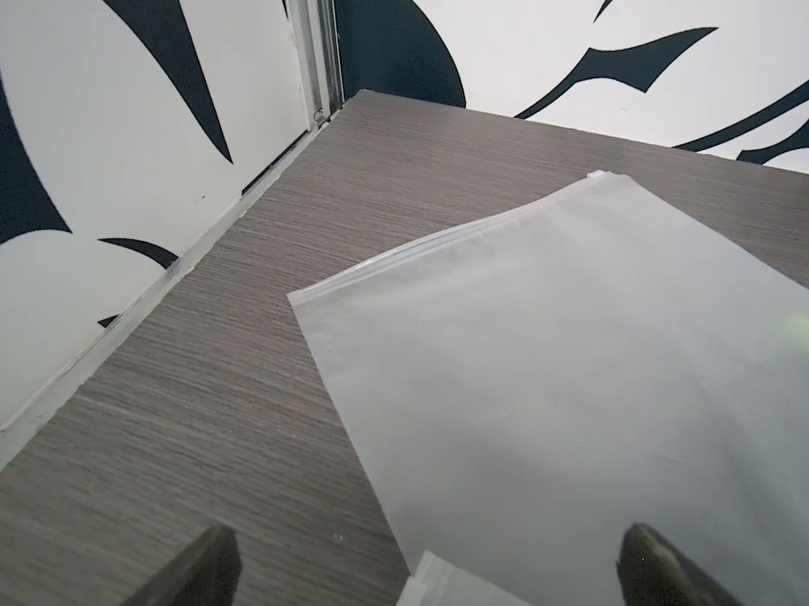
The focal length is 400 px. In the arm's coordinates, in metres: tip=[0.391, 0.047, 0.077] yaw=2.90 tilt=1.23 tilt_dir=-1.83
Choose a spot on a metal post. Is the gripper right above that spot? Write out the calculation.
Metal post: pixel (317, 45)
Where the gripper would land: (413, 601)
Error right in the picture ≈ -0.102 m
Error up in the picture ≈ 0.427 m
Picture right, in the arm's axes = (cos(yaw), sin(yaw)) = (cos(2.90), sin(2.90)) = (-0.971, 0.239)
Picture up, in the arm's axes = (-sin(yaw), cos(yaw)) = (-0.239, -0.971)
Move = error right × picture right + error up × picture up = -0.102 × (-0.971, 0.239) + 0.427 × (-0.239, -0.971) = (-0.003, -0.439) m
Target = tip + move = (0.391, 0.047) + (-0.003, -0.439) = (0.388, -0.392) m
Distance to move = √((-0.003)² + (-0.439)²) = 0.439 m
Lined up (within 0.02 m)? 0.439 ≥ 0.02, so no
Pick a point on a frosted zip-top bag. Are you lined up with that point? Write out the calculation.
Frosted zip-top bag: pixel (612, 411)
Where the gripper would land: (413, 601)
Error right in the picture ≈ 0.090 m
Error up in the picture ≈ 0.070 m
Picture right, in the arm's axes = (cos(yaw), sin(yaw)) = (cos(2.90), sin(2.90)) = (-0.971, 0.239)
Picture up, in the arm's axes = (-sin(yaw), cos(yaw)) = (-0.239, -0.971)
Move = error right × picture right + error up × picture up = 0.090 × (-0.971, 0.239) + 0.070 × (-0.239, -0.971) = (-0.104, -0.046) m
Target = tip + move = (0.391, 0.047) + (-0.104, -0.046) = (0.287, 0.001) m
Distance to move = √((-0.104)² + (-0.046)²) = 0.114 m
Lined up (within 0.02 m)? 0.114 ≥ 0.02, so no
